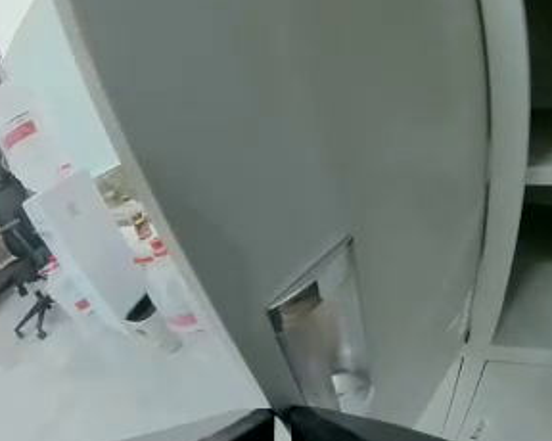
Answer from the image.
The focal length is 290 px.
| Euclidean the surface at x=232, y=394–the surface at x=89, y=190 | 109 centimetres |
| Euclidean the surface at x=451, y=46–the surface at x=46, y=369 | 214 centimetres |
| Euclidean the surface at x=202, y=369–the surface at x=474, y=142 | 117 centimetres |
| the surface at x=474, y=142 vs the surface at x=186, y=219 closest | the surface at x=186, y=219 |
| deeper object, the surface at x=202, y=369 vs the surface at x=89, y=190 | the surface at x=89, y=190 |
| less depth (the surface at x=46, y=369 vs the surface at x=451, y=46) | the surface at x=451, y=46 |
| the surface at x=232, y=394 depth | 92 centimetres |
